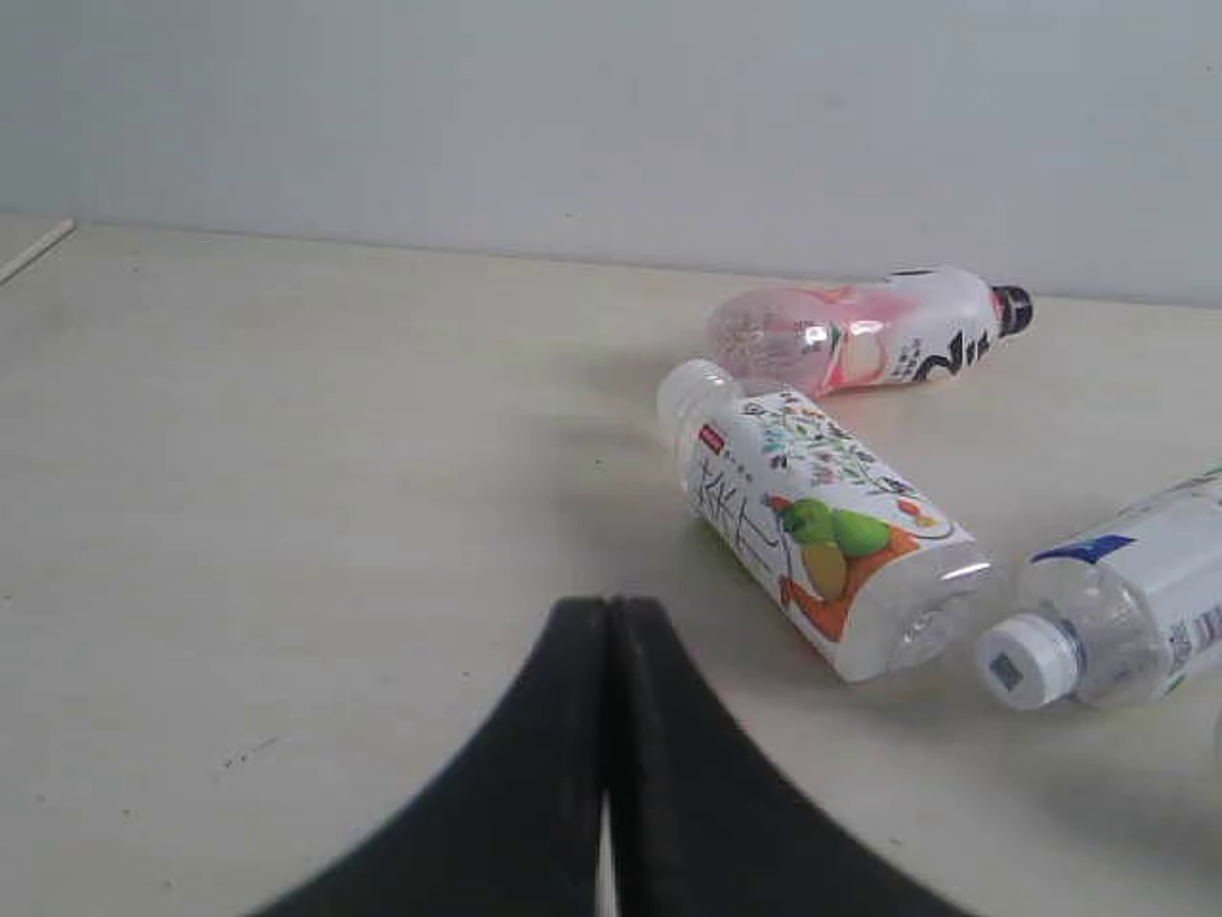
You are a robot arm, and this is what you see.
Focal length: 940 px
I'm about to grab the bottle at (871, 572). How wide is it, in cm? 6.7 centimetres
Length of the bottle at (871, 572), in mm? 179 millimetres
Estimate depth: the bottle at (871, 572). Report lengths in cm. 33.0 centimetres
